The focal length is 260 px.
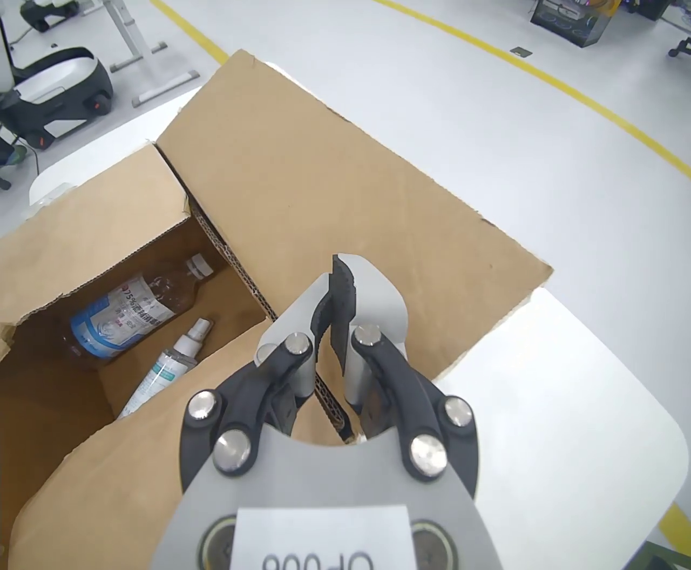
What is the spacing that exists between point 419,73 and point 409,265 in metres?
1.922

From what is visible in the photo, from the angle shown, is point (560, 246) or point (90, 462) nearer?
point (90, 462)

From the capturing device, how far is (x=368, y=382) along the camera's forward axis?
8.2 cm

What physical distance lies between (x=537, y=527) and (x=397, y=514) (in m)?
0.313

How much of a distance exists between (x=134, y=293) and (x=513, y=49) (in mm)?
2472

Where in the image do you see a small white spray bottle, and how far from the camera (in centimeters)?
(173, 363), 27.5 centimeters

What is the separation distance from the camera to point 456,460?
5.8cm

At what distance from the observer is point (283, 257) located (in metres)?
0.162

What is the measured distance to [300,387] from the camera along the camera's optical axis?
0.276 feet

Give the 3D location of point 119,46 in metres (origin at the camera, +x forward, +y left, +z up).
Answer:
(1.998, 1.873, 1.979)

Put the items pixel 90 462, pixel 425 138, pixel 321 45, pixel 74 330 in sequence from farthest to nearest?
pixel 321 45
pixel 425 138
pixel 74 330
pixel 90 462

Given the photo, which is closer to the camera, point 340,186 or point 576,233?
point 340,186

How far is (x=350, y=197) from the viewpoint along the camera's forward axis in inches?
6.01

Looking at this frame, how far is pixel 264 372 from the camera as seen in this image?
0.246 feet

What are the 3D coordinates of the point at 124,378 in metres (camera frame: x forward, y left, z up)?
(0.296, 0.253, -0.122)

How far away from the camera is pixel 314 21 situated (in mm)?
1904

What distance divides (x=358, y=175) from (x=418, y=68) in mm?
1921

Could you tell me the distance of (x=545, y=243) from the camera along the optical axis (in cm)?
101.7
